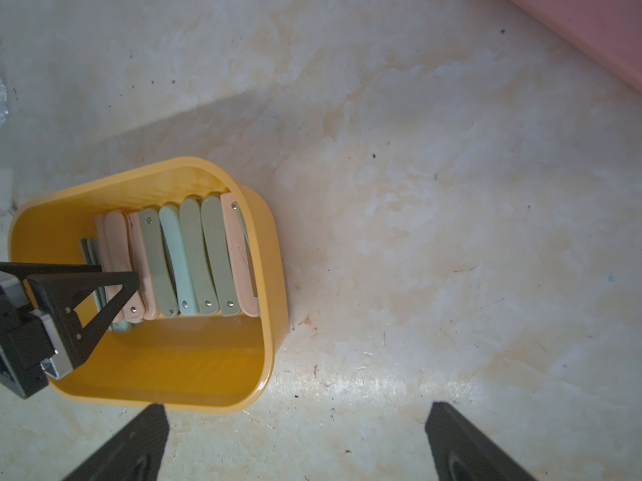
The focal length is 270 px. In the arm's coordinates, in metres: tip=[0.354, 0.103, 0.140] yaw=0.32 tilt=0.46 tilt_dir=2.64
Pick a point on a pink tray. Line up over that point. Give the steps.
Pink tray: at (614, 29)
Going straight down, the gripper lands at: (353, 297)
Error right in the image ≈ 0.130 m
Error up in the image ≈ 0.150 m
Image right, in the arm's axes = (cos(yaw), sin(yaw)) = (cos(0.32), sin(0.32)) = (0.949, 0.315)
Image up, in the arm's axes = (-sin(yaw), cos(yaw)) = (-0.315, 0.949)
Move = error right × image right + error up × image up = 0.130 × (0.949, 0.315) + 0.150 × (-0.315, 0.949) = (0.076, 0.183) m
Goal = tip + move = (0.354, 0.103) + (0.076, 0.183) = (0.430, 0.286) m
Length of the move = √(0.076² + 0.183²) = 0.198 m
Lined up already (within 0.02 m)? 0.198 ≥ 0.02, so no
